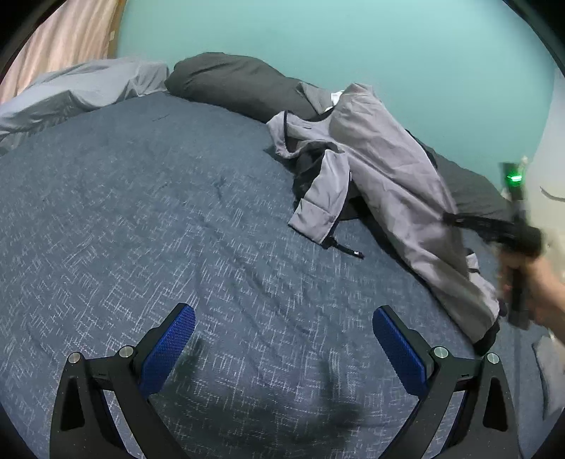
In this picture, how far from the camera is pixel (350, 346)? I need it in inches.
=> 7.5in.
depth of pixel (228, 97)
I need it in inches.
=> 24.5in.
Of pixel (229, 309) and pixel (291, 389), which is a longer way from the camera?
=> Pixel (229, 309).
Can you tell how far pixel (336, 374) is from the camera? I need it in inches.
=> 6.5in.
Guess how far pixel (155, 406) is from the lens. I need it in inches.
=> 3.8in.
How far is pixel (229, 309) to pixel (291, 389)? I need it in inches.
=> 3.4in.
